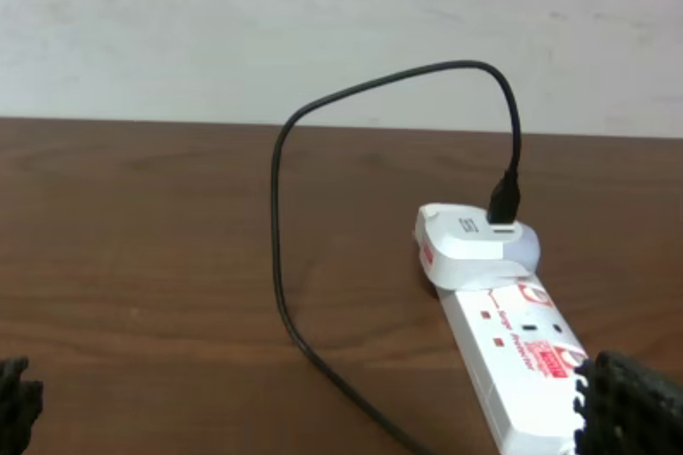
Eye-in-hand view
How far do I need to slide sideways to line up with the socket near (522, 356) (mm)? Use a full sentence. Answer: Lining my fingers up with the socket near (522, 356) takes a sideways move of 119 millimeters to the right.
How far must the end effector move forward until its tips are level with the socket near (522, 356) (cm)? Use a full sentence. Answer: Counting only the direction the gripper points, the socket near (522, 356) is ahead of the jaw tips by 16.0 centimeters.
